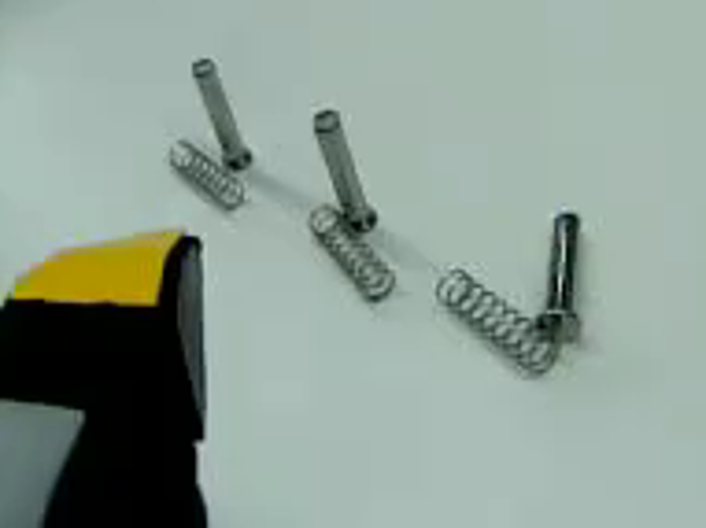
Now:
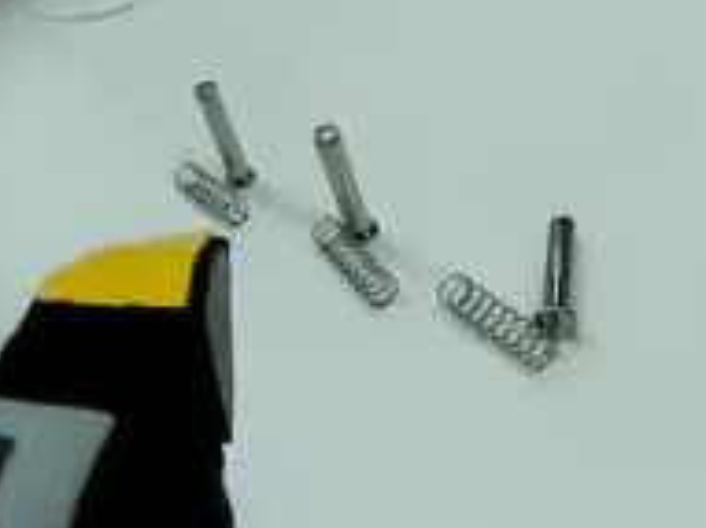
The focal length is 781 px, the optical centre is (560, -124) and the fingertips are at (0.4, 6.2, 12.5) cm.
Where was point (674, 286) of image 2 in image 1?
[680, 285]
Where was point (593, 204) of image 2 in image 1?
[598, 198]
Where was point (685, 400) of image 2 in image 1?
[689, 405]
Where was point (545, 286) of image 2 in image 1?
[548, 286]
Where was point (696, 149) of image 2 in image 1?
out of view
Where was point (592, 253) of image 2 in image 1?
[597, 252]
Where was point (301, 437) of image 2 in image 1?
[297, 432]
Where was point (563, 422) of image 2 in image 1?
[567, 424]
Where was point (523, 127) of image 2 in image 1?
[532, 113]
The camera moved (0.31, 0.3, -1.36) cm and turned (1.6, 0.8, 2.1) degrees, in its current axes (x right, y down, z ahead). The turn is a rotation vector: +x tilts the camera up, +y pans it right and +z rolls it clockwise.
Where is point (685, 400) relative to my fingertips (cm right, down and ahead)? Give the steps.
Same point in image 1: (689, 405)
Lens distortion: too large to triangulate
Estimated depth ≈ 21.7 cm
Right of the camera ≈ 4.2 cm
Down from the camera ≈ 17.6 cm
Offset = (right, down, depth) - fingertips = (4.2, 17.6, 21.7) - (0.4, 6.2, 12.5) = (3.8, 11.4, 9.2) cm
Between the fingers? no
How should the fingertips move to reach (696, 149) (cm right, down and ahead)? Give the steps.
Same point in image 1: out of view, so can't triangulate
Estimated depth ≈ 34.9 cm
Right of the camera ≈ 6.4 cm
Down from the camera ≈ 12.9 cm
Offset = (right, down, depth) - fingertips = (6.4, 12.9, 34.9) - (0.4, 6.2, 12.5) = (6.0, 6.7, 22.4) cm
Between the fingers? no
